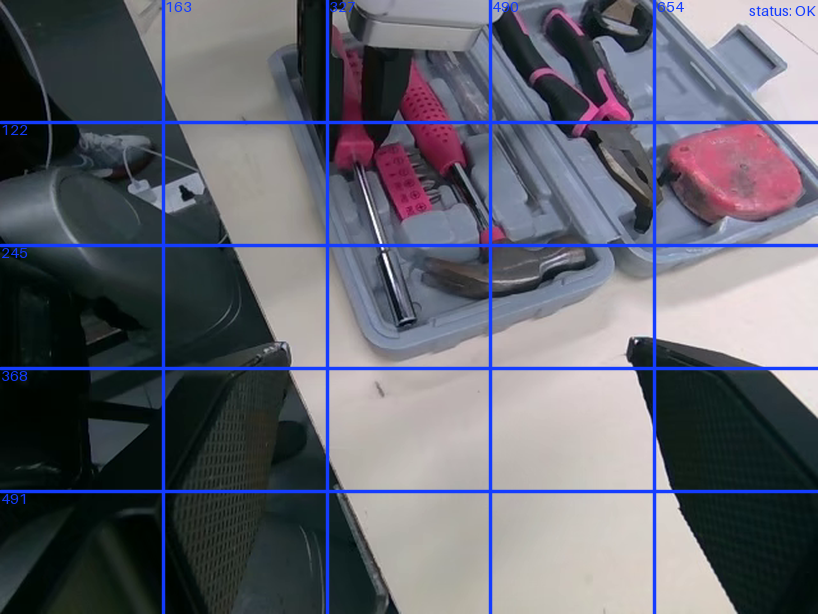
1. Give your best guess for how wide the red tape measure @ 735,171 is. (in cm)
6.2
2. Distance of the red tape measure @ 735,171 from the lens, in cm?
24.9
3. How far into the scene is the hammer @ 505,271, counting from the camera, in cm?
22.9
